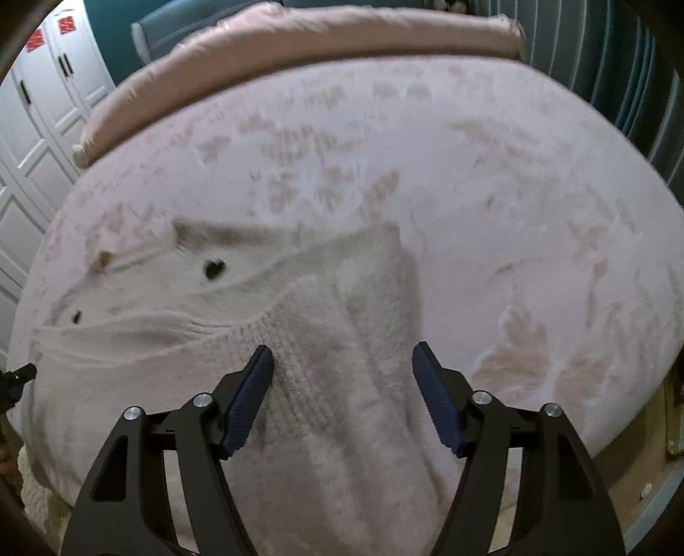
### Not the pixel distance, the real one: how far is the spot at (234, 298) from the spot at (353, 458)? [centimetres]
13.7 centimeters.

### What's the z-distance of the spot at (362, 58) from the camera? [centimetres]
52.8 centimeters.

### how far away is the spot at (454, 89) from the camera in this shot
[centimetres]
37.4 centimeters.

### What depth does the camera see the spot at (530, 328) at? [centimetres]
15.2 centimeters.

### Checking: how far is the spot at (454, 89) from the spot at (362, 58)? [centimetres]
32.5 centimeters.

